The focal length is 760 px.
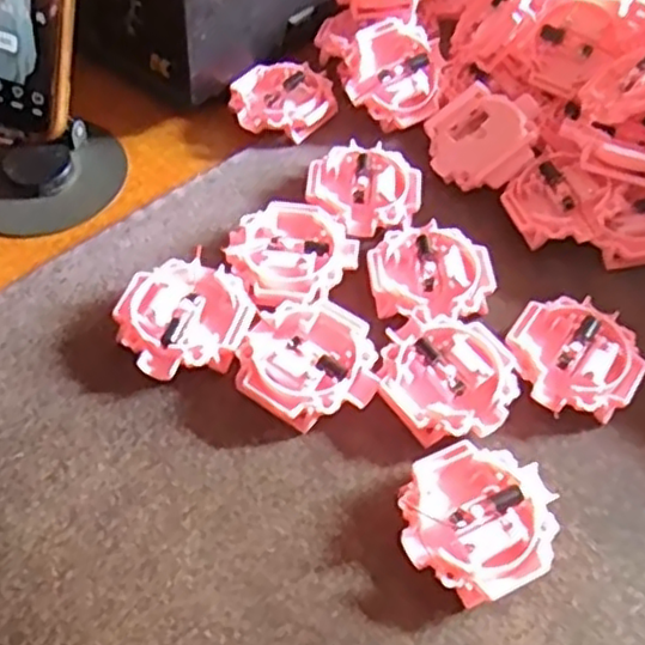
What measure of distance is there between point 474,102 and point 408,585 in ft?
0.78

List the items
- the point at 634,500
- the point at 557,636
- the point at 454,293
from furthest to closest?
the point at 454,293
the point at 634,500
the point at 557,636

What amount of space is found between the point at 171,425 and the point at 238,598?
7.1 centimetres

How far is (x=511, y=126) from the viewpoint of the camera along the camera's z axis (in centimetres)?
36.6

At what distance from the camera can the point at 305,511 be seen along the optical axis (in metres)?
0.28

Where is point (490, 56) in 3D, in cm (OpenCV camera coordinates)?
(8.8, -13.9, 39.8)

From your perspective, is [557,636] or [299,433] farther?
[299,433]

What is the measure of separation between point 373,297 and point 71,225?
0.15m

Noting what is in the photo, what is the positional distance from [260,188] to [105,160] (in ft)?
0.27

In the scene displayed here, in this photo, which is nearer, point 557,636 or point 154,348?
point 557,636

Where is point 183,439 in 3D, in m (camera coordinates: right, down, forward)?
(-0.053, 0.045, 0.291)

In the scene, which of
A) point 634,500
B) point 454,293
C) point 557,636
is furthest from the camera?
point 454,293

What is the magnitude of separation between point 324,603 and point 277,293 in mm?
125

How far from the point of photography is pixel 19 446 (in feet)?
0.94

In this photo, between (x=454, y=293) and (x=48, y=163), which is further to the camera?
(x=48, y=163)

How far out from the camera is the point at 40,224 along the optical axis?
1.181 ft

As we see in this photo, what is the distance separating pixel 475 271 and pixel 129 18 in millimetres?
216

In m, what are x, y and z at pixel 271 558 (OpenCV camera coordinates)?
(-0.018, 0.082, 0.265)

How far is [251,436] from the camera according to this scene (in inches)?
11.48

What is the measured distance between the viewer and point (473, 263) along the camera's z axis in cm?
32.8

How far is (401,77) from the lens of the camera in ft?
1.27

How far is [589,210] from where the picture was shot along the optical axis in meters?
0.34

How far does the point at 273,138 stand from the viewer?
0.39m
